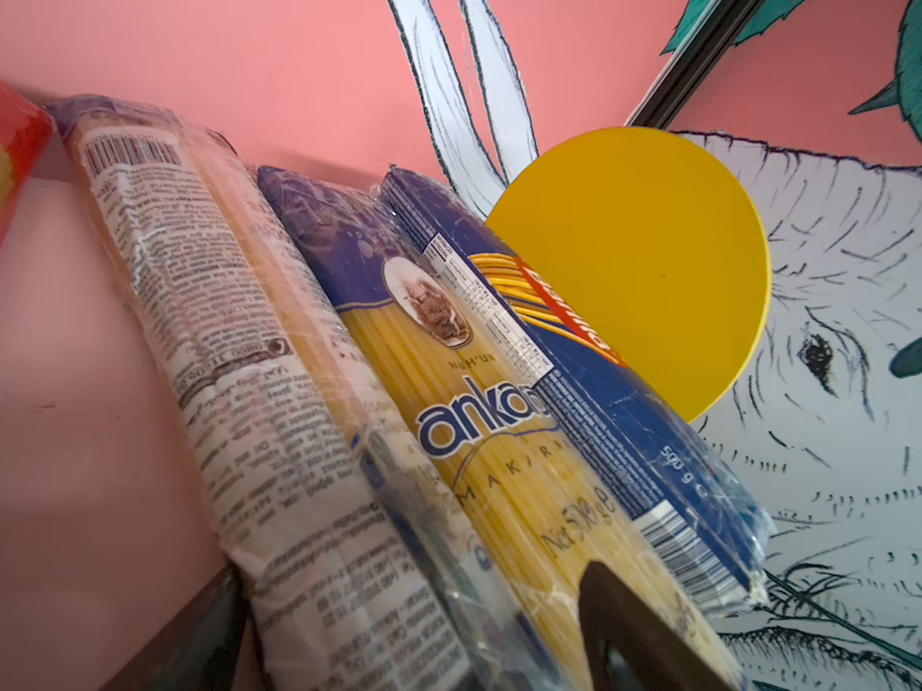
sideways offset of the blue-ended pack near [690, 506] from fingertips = Right by 4.5 inches
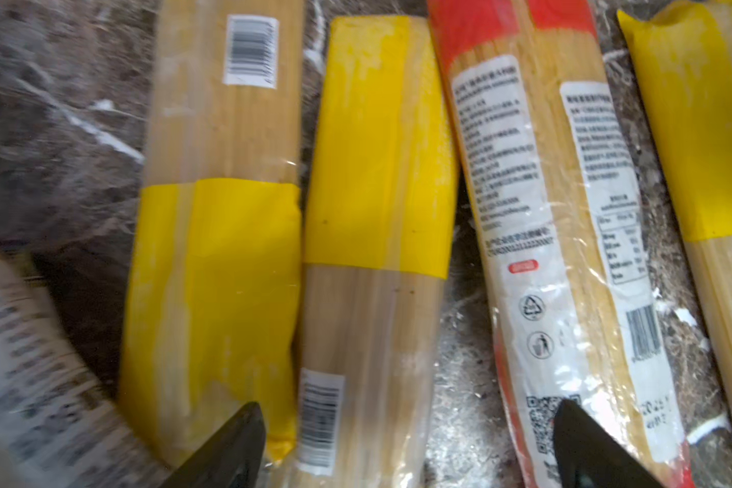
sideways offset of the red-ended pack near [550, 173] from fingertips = Right by 2.6 inches
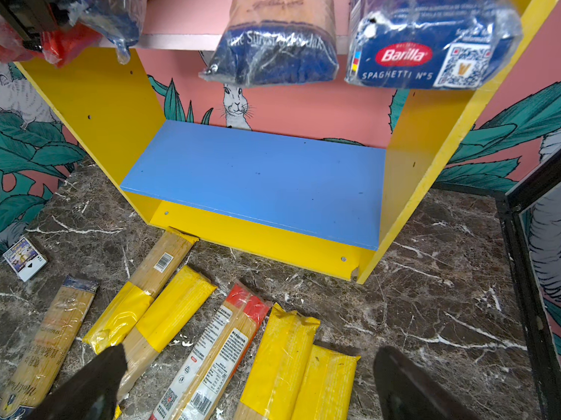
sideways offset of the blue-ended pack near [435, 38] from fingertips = Right by 3.5 inches
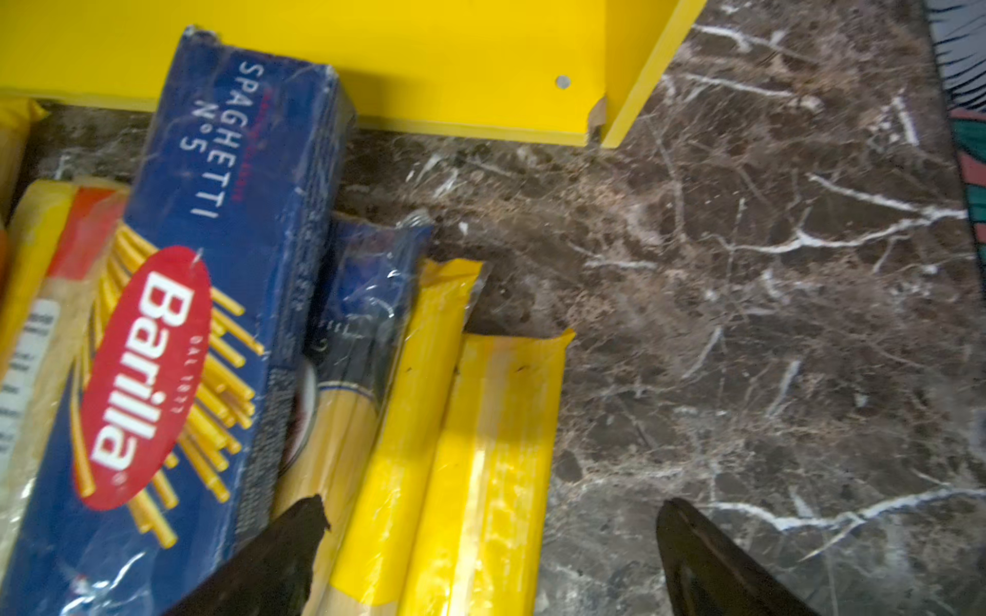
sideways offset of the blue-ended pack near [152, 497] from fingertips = Left by 4.6 inches
